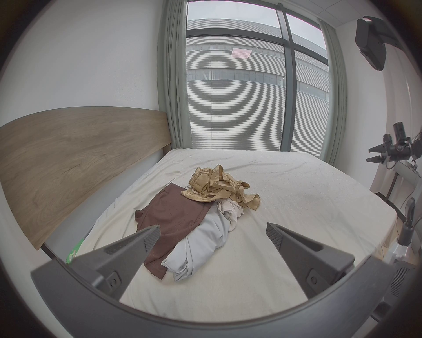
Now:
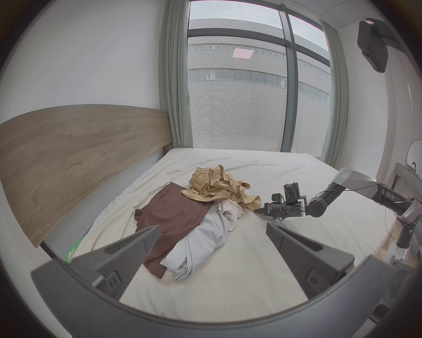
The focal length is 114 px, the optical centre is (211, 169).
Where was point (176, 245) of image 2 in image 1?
[177, 245]
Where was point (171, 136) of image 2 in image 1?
[170, 136]
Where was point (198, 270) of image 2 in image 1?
[199, 270]
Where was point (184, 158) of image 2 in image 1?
[184, 158]
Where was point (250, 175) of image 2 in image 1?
[249, 175]
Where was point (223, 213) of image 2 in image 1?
[223, 213]
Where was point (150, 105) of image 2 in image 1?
[148, 106]
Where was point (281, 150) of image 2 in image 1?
[281, 149]
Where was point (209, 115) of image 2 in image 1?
[208, 116]
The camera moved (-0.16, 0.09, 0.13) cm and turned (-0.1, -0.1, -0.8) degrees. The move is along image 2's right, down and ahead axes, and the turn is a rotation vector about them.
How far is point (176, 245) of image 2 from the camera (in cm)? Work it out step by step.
Same point in image 1: (177, 245)
Lens distortion: too large to triangulate
Depth ≈ 26.5 cm
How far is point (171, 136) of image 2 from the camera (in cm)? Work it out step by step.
Same point in image 1: (170, 136)
Lens distortion: small
With the camera's turn undone = (170, 136) rotated by (0.1, 0.1, 0.8) degrees = (171, 135)
Shift in y = 135 − 136 = -1 px, too small to triangulate
Depth ≈ 136.1 cm
